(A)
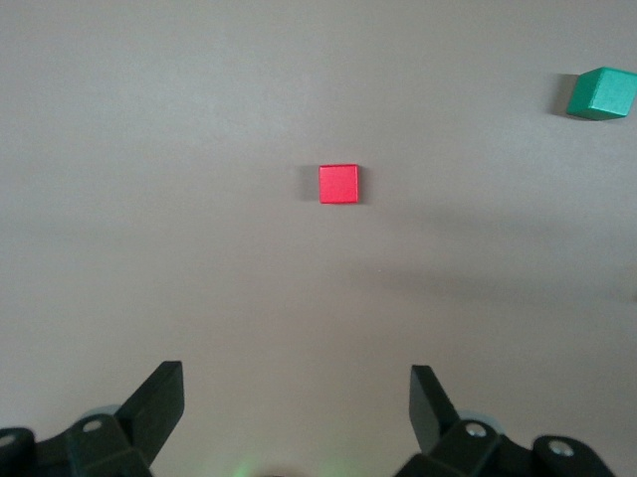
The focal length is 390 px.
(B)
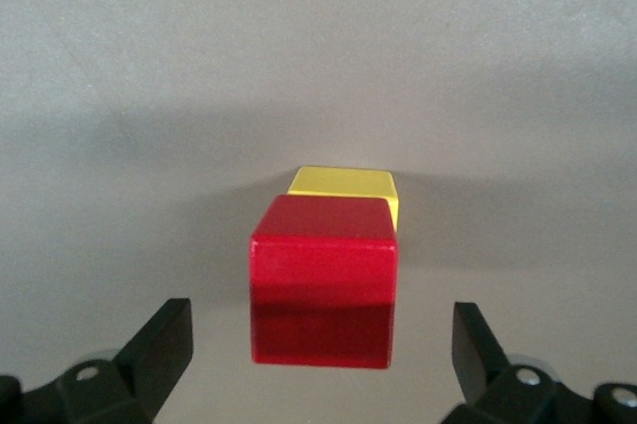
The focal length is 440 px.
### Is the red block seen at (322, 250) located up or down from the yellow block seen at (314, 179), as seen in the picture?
down

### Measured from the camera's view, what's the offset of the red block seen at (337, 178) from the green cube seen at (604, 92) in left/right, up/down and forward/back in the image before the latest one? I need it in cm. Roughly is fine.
left by 32; down by 10; forward by 4

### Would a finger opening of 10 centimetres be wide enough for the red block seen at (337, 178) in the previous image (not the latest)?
yes

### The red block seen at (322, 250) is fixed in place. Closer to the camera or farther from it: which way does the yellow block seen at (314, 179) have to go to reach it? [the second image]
closer

